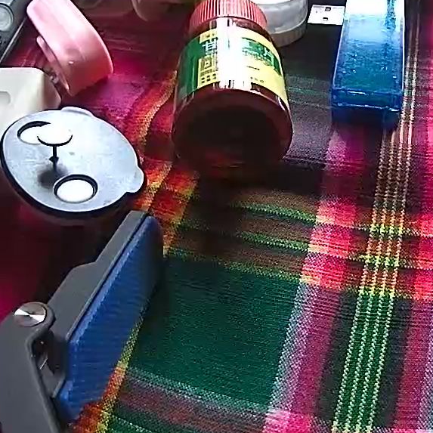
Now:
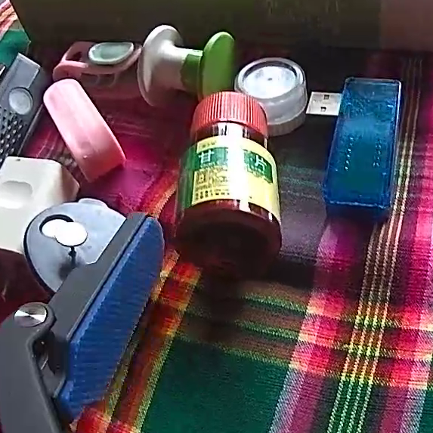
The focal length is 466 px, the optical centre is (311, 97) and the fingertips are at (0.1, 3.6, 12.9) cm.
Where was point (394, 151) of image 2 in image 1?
[401, 57]
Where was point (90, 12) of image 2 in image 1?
out of view
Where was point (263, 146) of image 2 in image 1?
[267, 38]
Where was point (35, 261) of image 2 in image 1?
[12, 169]
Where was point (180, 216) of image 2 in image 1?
[181, 106]
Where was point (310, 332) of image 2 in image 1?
[321, 242]
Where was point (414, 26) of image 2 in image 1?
out of view
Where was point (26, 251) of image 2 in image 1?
[2, 160]
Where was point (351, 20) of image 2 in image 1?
out of view
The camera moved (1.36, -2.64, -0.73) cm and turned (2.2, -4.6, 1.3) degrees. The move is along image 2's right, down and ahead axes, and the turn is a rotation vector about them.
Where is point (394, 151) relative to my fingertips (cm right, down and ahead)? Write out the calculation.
Match in image 1: (401, 57)
Lens distortion: small
Corrected for the turn = (401, 57) rotated by (-2.2, 4.6, -1.3) degrees = (439, 72)
Shift in y = 72 - 151 = -79 px
Pixels from centre = 72 - 97 = -25 px
Depth = (focal length * move down - pixels from centre * move ahead) / shift = (466 * (-2.64) - (-25) * (-0.73)) / (-79) = (-1230.24 - 18.25) / (-79) = -1248.49 / (-79) = 15.8 cm
Right of the camera = (x - centre x) * depth / focal length = (394 - 311) * 15.8 / 466 = 2.8 cm
Down from the camera = (y - centre y) * depth / focal length = (151 - 97) * 15.8 / 466 = 1.8 cm
Offset = (right, down, depth) - fingertips = (2.8, 1.8, 15.8) - (0.1, 3.6, 12.9) = (2.7, -1.8, 2.9) cm
If I closed now, would that point be between the fingertips? no
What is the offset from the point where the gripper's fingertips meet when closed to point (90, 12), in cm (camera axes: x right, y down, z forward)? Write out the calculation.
Match in image 1: out of view, so can't triangulate
Estimated depth ~ 21.7 cm
Right of the camera ~ -11.3 cm
Down from the camera ~ -4.3 cm
Offset = (right, down, depth) - fingertips = (-11.3, -4.3, 21.7) - (0.1, 3.6, 12.9) = (-11.4, -7.9, 8.8) cm
If I closed now, would that point be between the fingertips? no
